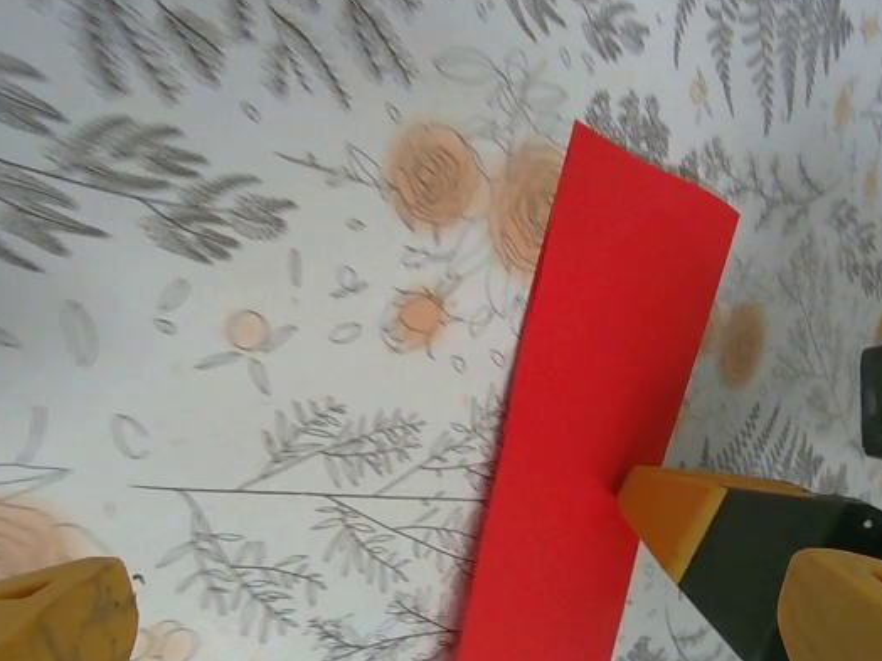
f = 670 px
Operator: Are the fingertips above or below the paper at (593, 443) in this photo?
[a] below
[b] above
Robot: [a] below
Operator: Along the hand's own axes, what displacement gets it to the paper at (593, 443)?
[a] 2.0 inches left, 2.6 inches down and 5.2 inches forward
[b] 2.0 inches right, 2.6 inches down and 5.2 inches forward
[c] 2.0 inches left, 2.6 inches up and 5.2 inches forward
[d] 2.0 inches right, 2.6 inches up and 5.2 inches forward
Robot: [b] 2.0 inches right, 2.6 inches down and 5.2 inches forward
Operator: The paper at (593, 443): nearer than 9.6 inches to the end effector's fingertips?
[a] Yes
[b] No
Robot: [a] Yes
